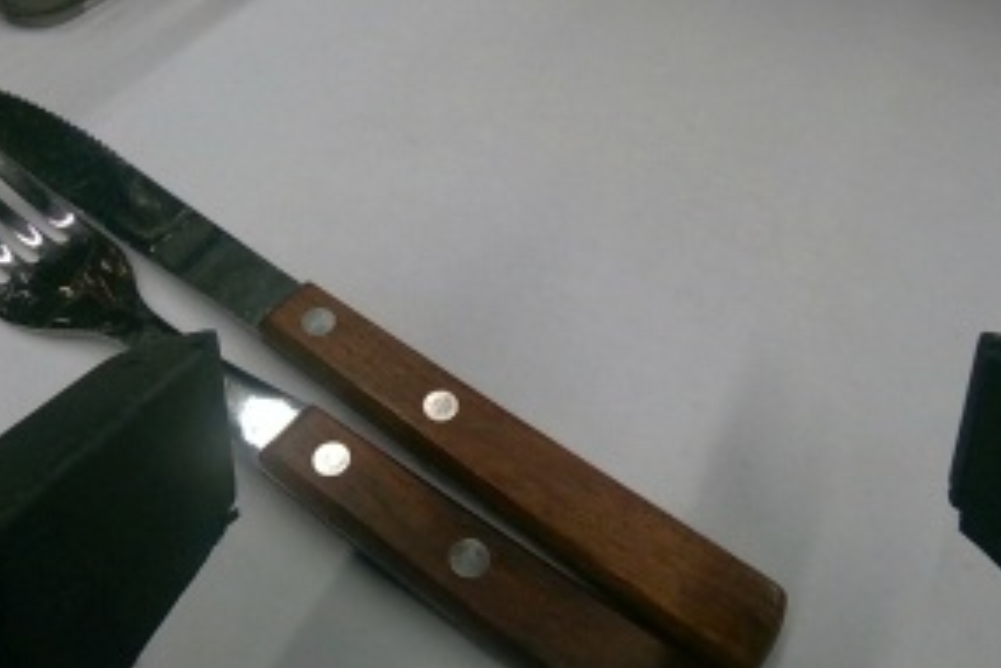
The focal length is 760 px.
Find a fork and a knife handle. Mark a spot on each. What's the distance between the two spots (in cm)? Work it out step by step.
Fork: pixel (22, 257), depth ≈ 14.3 cm
Knife handle: pixel (663, 571), depth ≈ 11.2 cm
Difference in the image plane ≈ 12.5 cm
Depth difference = 14.3 - 11.2 = 3.1 cm
Straight-line distance = sqrt(difference in the image plane^2 + depth difference^2) = sqrt(12.5^2 + 3.1^2) = 12.9 cm
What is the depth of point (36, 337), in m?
0.137
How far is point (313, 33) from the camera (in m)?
0.197
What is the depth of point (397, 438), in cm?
12.8
